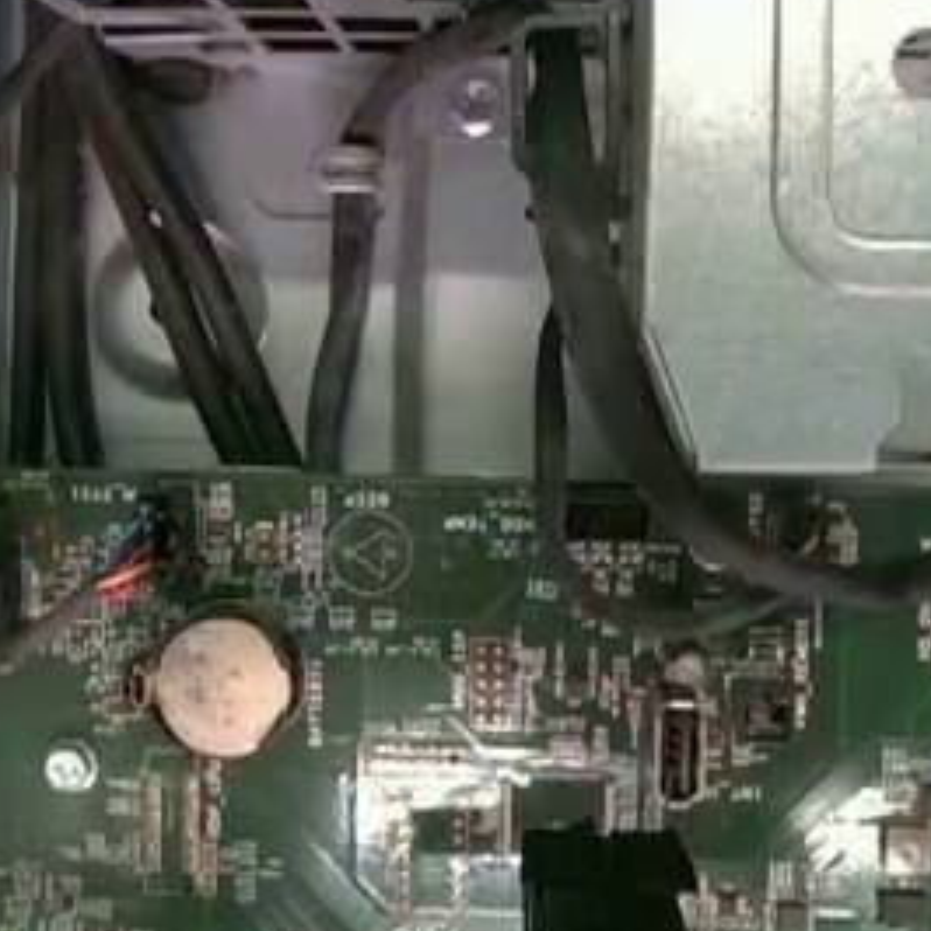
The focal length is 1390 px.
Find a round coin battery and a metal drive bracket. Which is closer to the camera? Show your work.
Round coin battery: at (218, 687), depth ≈ 19.9 cm
Metal drive bracket: at (929, 26), depth ≈ 12.0 cm
Comparison: 12.0 < 19.9
Closer to the camera: metal drive bracket
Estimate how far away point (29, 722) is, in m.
0.206
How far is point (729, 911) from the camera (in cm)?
20.4
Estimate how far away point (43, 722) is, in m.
0.206
